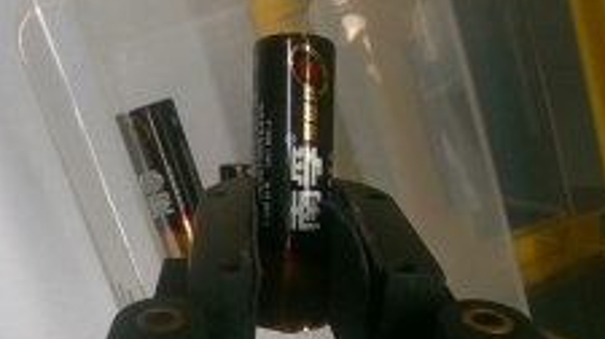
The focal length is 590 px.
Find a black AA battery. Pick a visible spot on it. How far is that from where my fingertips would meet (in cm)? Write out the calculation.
Where the fingertips would meet: at (289, 249), depth ≈ 11.2 cm
Black AA battery: at (294, 57), depth ≈ 8.2 cm
Ahead = object depth − fingertip depth = 8.2 − 11.2 = -3.0 cm
Right of the fingertips ≈ -0.2 cm
Down from the fingertips ≈ -2.8 cm
Total distance = √(ahead² + right² + down²) = √((-3.0)² + (-0.2)² + (-2.8)²) = 4.1 cm
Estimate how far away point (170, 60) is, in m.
0.294
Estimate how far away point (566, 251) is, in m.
0.211
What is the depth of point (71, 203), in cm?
29.3
